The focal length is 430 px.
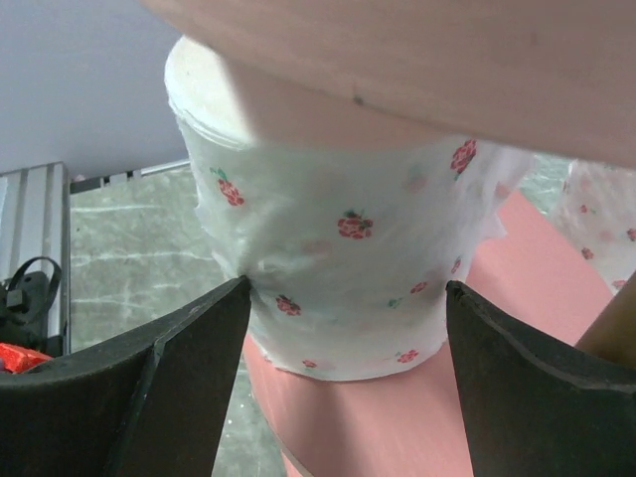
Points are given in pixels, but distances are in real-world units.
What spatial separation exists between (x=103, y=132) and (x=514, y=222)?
1.803ft

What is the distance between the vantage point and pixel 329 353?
0.521 ft

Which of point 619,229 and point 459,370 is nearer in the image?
point 459,370

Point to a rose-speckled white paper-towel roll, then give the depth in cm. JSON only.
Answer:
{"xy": [330, 229], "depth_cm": 11.0}

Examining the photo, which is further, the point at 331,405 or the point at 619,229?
the point at 619,229

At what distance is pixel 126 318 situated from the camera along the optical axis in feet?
1.439

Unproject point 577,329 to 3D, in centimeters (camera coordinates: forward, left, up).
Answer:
(18.7, -12.0, -4.2)

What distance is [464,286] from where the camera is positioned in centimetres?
13.4

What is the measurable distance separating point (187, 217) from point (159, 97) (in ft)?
0.567

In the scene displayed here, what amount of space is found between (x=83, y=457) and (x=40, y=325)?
427 millimetres

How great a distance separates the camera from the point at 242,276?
141 millimetres

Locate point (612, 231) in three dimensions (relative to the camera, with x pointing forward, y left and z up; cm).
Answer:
(28.7, -21.1, 0.5)

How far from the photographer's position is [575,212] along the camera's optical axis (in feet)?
1.021

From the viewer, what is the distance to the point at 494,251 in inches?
8.64

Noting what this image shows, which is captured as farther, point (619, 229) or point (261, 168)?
point (619, 229)

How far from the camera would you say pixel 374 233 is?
4.33 inches

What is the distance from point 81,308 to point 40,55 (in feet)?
0.963

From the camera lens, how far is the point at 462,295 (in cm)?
12.4
